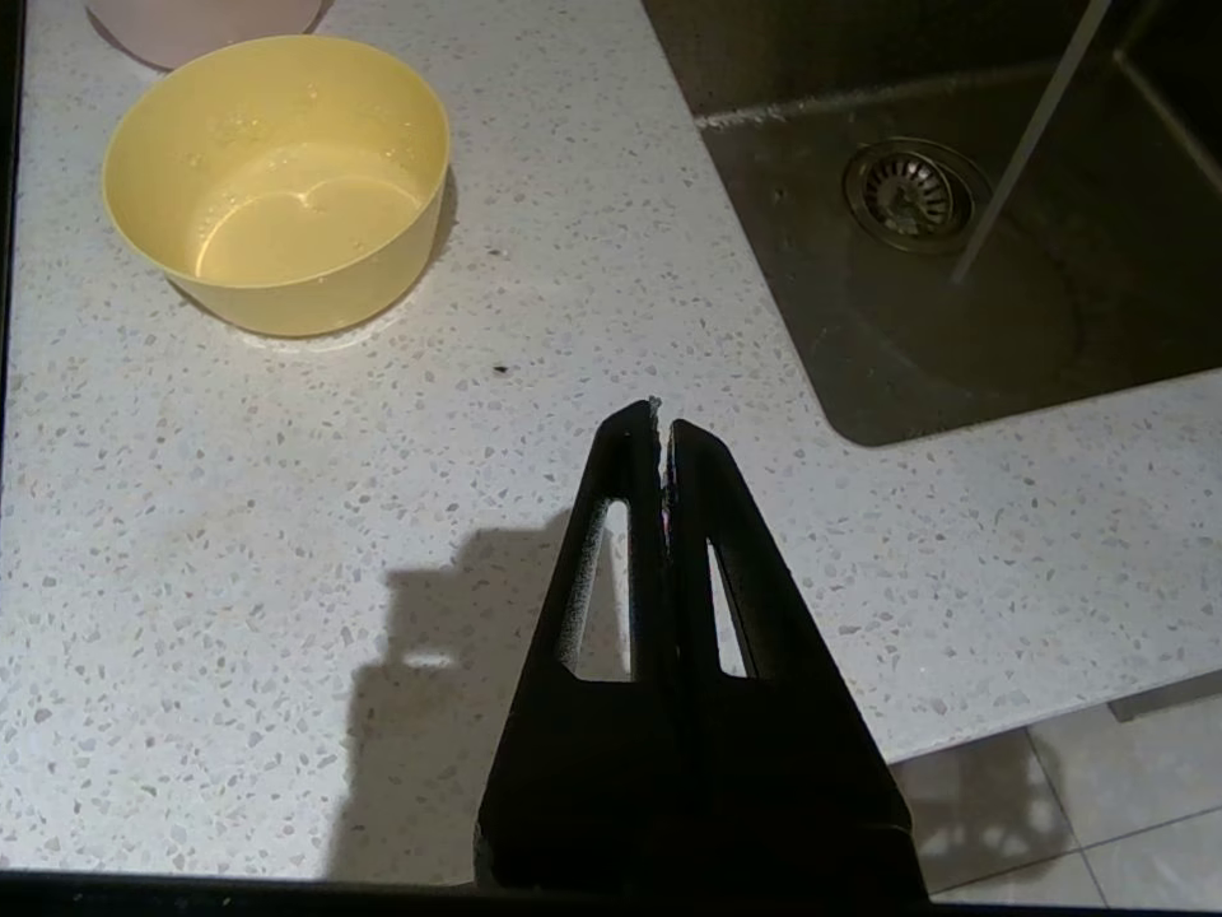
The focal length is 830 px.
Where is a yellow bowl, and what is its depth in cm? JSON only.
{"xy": [278, 178], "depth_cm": 35.7}
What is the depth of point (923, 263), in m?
0.64
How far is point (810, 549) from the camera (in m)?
0.28
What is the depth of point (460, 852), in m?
0.23
